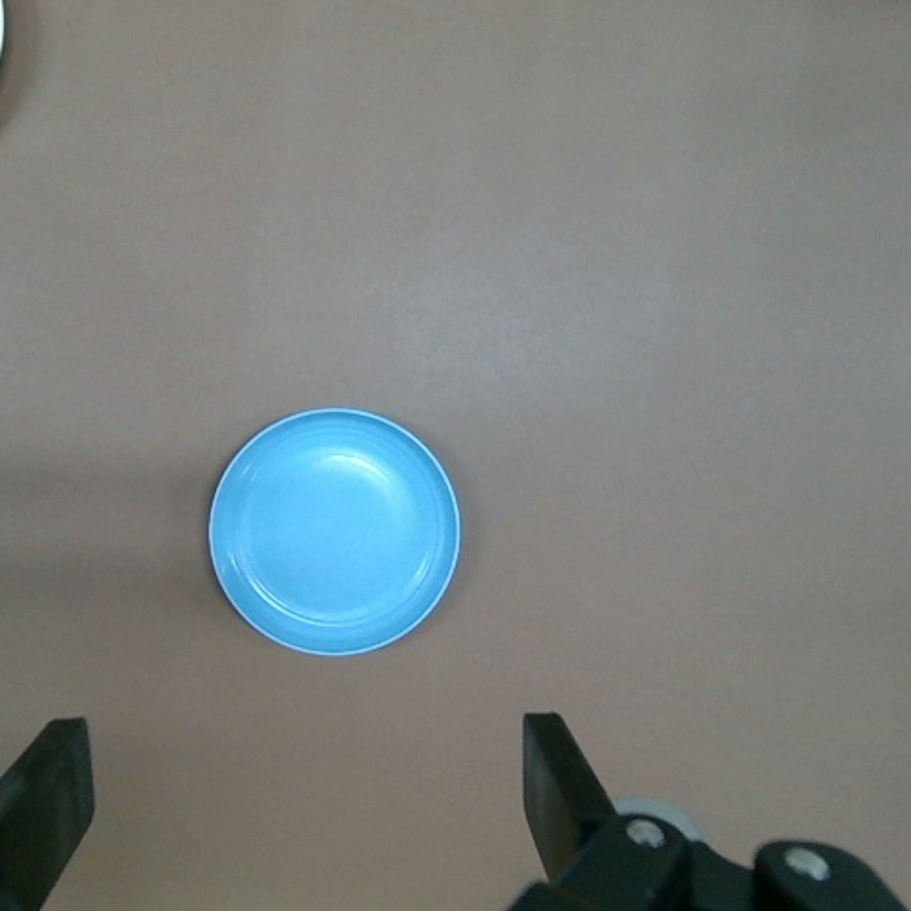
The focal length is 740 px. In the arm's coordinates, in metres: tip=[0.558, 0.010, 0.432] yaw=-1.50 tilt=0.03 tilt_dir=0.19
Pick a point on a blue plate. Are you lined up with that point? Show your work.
Blue plate: at (336, 534)
Going straight down, the gripper lands at: (340, 487)
Gap right in the picture ≈ -0.004 m
Gap up in the picture ≈ -0.039 m
Picture right, in the arm's axes = (cos(yaw), sin(yaw)) = (cos(-1.50), sin(-1.50)) = (0.071, -0.997)
Picture up, in the arm's axes = (-sin(yaw), cos(yaw)) = (0.997, 0.071)
Move = gap right · picture right + gap up · picture up = -0.004 · (0.071, -0.997) + (-0.039) · (0.997, 0.071) = (-0.039, 0.001) m
Target = tip + move = (0.558, 0.010) + (-0.039, 0.001) = (0.519, 0.011) m
Distance to move = √((-0.039)² + 0.001²) = 0.039 m
Lined up (within 0.02 m)? 0.039 ≥ 0.02, so no
